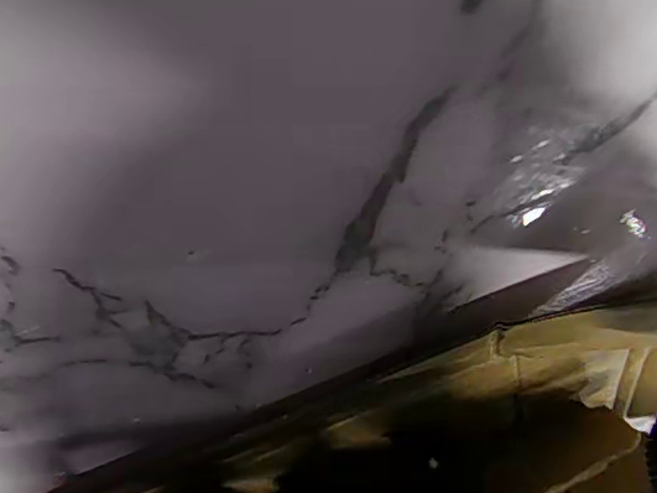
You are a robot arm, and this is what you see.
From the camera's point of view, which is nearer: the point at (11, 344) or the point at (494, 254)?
point at (11, 344)
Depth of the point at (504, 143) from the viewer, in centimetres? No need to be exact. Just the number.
9
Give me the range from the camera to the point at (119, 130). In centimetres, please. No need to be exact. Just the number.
7
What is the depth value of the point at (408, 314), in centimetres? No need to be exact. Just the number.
12
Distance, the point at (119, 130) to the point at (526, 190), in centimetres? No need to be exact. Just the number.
6
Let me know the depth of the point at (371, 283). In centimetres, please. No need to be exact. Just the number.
10
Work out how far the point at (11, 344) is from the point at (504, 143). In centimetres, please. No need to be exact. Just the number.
7
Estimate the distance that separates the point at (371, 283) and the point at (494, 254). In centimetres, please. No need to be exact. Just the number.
2
